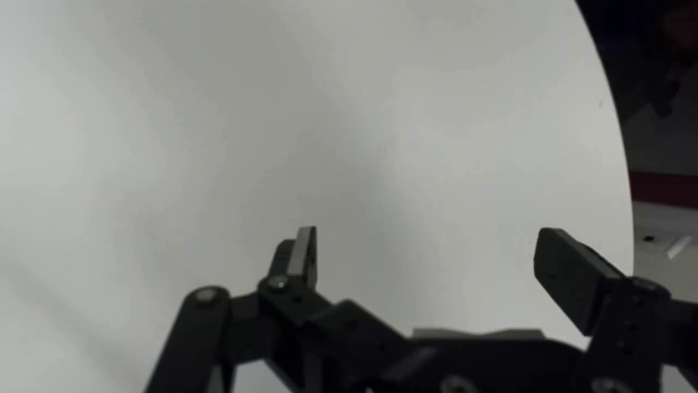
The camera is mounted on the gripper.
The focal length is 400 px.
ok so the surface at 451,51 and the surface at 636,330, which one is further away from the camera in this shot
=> surface at 451,51
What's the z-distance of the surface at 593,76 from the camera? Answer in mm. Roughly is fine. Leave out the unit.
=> 368
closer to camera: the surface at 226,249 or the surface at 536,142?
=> surface at 226,249
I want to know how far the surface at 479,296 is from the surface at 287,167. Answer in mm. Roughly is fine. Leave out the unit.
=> 206
